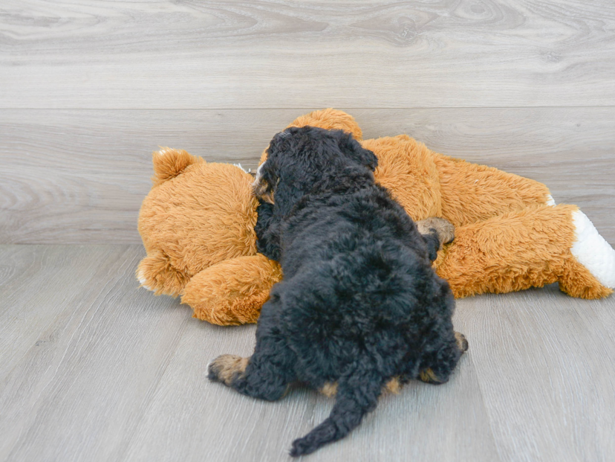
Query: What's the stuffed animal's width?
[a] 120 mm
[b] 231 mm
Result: b
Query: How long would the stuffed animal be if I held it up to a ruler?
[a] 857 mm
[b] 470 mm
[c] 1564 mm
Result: b
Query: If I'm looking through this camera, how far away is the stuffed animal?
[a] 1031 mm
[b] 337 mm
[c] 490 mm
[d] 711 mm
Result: d
